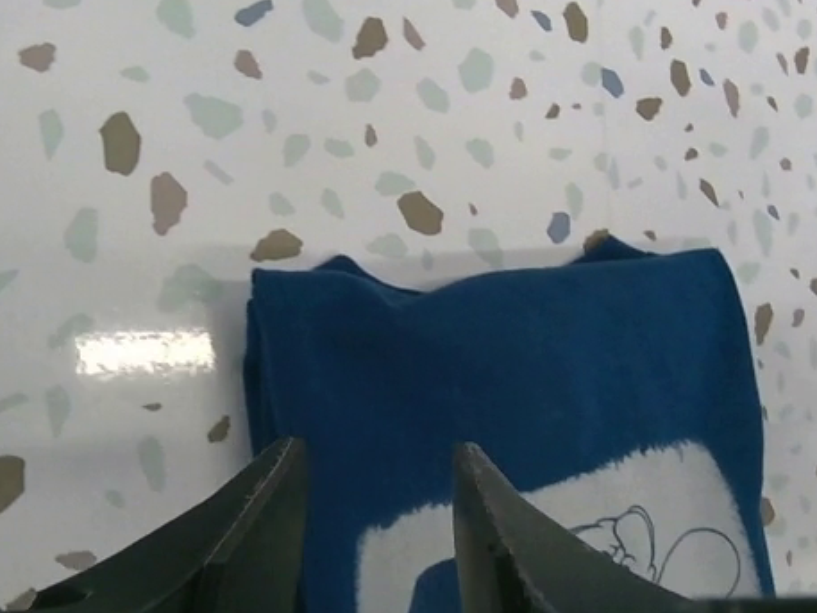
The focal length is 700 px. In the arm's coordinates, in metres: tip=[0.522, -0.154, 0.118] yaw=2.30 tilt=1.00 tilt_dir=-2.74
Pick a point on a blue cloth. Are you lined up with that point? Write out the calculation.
Blue cloth: pixel (596, 374)
Spot straight below the gripper: (264, 434)
Gap right in the picture ~ 0.129 m
Gap up in the picture ~ 0.021 m
Picture right, in the arm's axes = (cos(yaw), sin(yaw)) = (cos(2.30), sin(2.30)) = (-0.666, 0.746)
Picture up, in the arm's axes = (-sin(yaw), cos(yaw)) = (-0.746, -0.666)
Move = gap right * picture right + gap up * picture up = 0.129 * (-0.666, 0.746) + 0.021 * (-0.746, -0.666) = (-0.102, 0.082) m
Target = tip + move = (0.522, -0.154) + (-0.102, 0.082) = (0.420, -0.072) m
Distance to move = sqrt((-0.102)**2 + 0.082**2) = 0.131 m
Lined up (within 0.02 m)? 0.131 >= 0.02, so no
